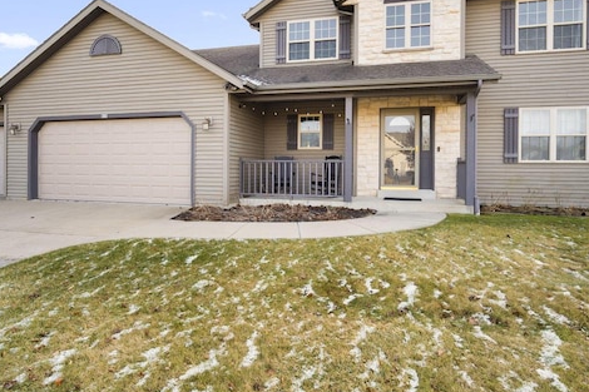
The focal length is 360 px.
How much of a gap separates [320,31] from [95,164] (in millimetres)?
8147

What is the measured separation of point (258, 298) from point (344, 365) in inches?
56.6

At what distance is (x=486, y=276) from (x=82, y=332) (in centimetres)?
457

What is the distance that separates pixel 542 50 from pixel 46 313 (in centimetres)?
1225

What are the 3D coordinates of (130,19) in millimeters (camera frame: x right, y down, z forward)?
(-4582, -4984, 9889)

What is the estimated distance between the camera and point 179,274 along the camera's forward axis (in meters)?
4.84

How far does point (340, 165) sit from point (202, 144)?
3983mm

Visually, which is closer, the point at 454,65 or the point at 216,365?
the point at 216,365

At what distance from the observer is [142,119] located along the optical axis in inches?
415

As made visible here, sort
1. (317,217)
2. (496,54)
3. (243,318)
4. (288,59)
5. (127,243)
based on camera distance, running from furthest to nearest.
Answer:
(288,59)
(496,54)
(317,217)
(127,243)
(243,318)

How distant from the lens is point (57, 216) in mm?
8983

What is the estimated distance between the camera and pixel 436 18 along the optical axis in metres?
9.67

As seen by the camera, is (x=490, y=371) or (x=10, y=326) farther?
(x=10, y=326)

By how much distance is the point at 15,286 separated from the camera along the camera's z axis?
4.60 meters

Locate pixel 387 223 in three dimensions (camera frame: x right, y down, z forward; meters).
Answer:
(1.95, 0.56, 7.35)

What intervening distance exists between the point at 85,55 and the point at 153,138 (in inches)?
131

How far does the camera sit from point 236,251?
566cm

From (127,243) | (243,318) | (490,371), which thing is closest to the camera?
(490,371)

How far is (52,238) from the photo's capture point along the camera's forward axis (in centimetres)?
676

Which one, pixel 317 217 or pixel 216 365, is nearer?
pixel 216 365

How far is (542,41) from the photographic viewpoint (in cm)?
947

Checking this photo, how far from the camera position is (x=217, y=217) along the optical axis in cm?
839

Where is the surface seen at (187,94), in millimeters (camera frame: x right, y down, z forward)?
(-2994, -2871, 9950)
